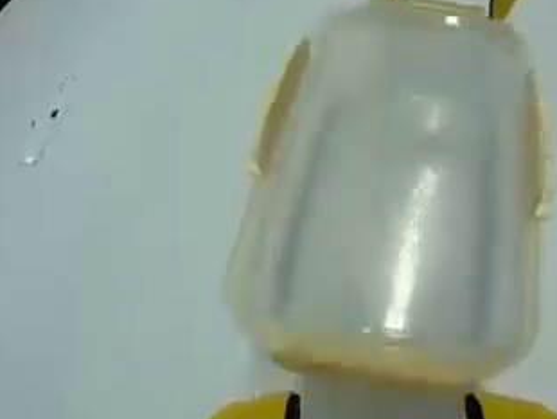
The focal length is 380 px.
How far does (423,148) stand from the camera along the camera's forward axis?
206 millimetres

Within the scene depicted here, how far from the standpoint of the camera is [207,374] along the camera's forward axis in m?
0.19

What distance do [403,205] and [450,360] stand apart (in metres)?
0.09

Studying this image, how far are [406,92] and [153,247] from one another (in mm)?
184

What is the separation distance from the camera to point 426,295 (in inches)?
6.83

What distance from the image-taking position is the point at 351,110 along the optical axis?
0.23 metres

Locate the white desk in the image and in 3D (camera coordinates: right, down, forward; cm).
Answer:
(67, 236), at (-16.1, 1.8, 25.4)

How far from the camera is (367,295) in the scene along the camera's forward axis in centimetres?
18.0

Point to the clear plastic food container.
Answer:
[397, 191]

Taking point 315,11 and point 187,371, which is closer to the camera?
point 187,371

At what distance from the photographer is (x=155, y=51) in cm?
32.0

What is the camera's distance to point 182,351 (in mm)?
197

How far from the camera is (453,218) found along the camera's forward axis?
0.19 meters

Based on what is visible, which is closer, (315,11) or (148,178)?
(148,178)

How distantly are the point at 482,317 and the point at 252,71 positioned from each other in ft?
0.74

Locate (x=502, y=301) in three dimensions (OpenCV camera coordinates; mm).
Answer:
(110, 47, 164)

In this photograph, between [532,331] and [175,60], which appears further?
[175,60]

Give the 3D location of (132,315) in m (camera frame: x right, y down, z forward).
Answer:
(-0.092, 0.062, 0.214)

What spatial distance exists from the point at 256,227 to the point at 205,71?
0.479 ft
